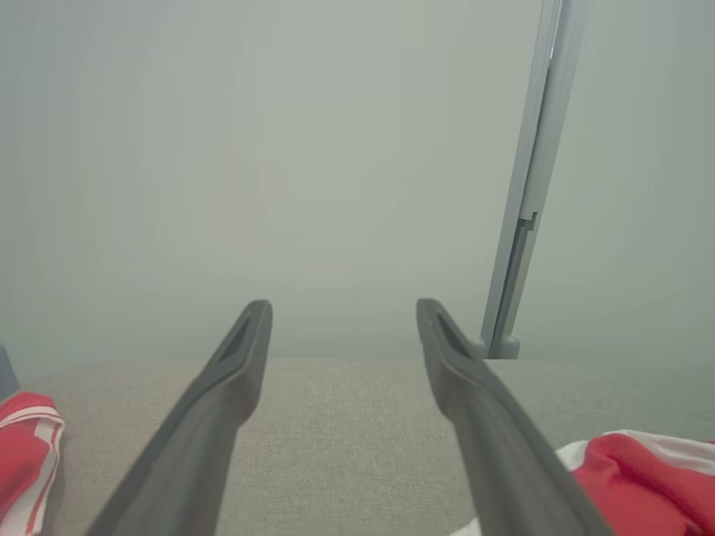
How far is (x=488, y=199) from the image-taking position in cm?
67.4

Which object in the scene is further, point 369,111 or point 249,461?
point 369,111

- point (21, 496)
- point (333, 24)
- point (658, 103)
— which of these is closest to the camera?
point (21, 496)

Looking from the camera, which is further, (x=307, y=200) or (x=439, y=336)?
(x=307, y=200)

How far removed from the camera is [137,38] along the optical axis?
54.1 centimetres

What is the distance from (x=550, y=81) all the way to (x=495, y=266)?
1.098ft

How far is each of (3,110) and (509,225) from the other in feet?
2.862

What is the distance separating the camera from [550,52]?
24.16 inches

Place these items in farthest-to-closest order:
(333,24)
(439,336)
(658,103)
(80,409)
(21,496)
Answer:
1. (658,103)
2. (333,24)
3. (80,409)
4. (21,496)
5. (439,336)

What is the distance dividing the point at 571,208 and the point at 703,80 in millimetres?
307

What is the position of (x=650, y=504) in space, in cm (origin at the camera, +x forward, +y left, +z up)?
(19.7, -16.8, -13.5)

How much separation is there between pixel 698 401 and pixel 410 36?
62.5 cm

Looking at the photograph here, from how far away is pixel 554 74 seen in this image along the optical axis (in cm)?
62.9

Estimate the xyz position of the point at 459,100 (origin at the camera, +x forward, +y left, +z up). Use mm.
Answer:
(618, -170, 279)

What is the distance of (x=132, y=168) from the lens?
595mm

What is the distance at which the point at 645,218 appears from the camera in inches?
27.98

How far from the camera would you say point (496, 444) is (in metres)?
0.064

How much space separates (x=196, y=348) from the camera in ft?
2.303

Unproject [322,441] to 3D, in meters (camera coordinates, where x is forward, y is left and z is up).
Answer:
(0.301, 0.029, -0.147)

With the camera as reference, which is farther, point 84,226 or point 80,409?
point 84,226

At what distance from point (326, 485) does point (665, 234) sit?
2.690 feet

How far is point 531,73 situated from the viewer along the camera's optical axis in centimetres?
61.6

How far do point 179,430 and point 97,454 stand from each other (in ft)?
0.987
